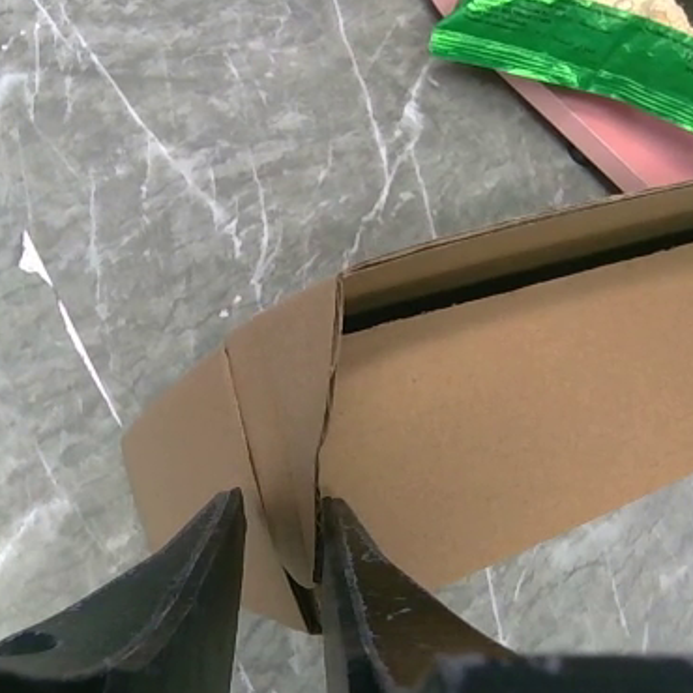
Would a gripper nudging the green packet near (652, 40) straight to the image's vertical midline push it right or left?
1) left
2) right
1
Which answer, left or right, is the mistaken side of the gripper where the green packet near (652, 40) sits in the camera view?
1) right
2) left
2
